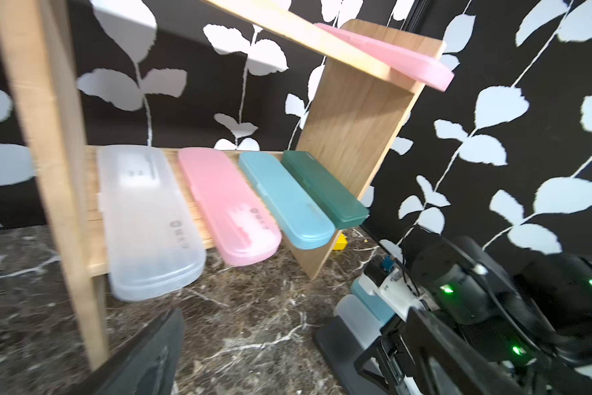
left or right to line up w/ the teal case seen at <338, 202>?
right
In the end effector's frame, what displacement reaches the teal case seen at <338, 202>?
right: 6.6cm, then down: 9.1cm, then forward: 26.1cm
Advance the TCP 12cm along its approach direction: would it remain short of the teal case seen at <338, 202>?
yes
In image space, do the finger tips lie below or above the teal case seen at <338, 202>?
below
